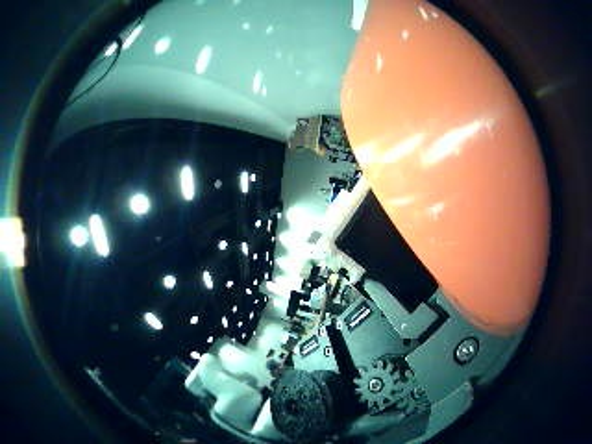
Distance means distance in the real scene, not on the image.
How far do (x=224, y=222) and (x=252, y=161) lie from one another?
87.85 inches

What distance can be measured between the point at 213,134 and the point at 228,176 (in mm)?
1271

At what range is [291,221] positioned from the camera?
627.6 cm

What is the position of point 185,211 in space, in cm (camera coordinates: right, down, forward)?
(-257.6, -18.4, 280.6)

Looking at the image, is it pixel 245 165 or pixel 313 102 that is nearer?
pixel 313 102

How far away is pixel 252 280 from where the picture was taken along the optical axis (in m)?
6.37

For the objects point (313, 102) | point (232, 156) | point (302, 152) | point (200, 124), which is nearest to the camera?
point (313, 102)

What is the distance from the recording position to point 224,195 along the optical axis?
12.554 ft

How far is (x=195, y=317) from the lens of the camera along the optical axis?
3.16 metres

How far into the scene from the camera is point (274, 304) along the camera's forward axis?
675.4 cm

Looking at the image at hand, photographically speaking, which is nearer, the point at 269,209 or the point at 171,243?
the point at 171,243

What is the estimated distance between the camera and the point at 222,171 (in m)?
3.54

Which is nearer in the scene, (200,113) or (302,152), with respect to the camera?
(200,113)

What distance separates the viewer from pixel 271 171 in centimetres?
553.8

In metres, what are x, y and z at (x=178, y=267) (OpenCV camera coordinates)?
(-2.918, 1.202, 2.773)

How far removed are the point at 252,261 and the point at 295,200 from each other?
10.728ft

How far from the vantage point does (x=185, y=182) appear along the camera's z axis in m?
2.25

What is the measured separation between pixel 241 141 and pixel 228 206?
2.04 meters

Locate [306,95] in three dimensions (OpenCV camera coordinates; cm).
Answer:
(11.5, -123.3, 109.4)

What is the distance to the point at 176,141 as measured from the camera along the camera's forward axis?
214.4cm

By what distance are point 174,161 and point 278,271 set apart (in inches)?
247.46

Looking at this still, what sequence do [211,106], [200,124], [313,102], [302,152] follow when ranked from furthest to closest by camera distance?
[302,152], [200,124], [211,106], [313,102]

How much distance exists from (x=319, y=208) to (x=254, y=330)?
7110 millimetres
